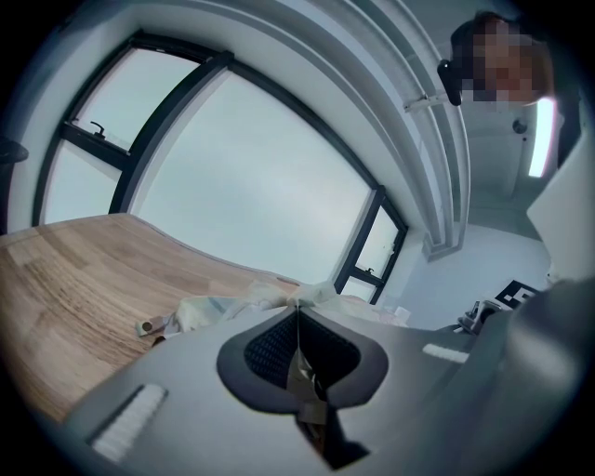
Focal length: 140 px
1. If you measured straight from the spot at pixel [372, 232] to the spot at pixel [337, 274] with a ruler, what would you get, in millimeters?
The distance is about 568 mm.
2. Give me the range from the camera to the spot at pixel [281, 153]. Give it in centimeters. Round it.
Its depth is about 84 cm.
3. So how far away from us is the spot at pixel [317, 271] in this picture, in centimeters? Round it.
118 cm.
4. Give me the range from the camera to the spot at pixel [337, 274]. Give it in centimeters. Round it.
I'd estimate 124 cm.
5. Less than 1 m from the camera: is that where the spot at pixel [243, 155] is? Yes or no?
yes
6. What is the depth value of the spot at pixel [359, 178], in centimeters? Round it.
Around 118 cm.
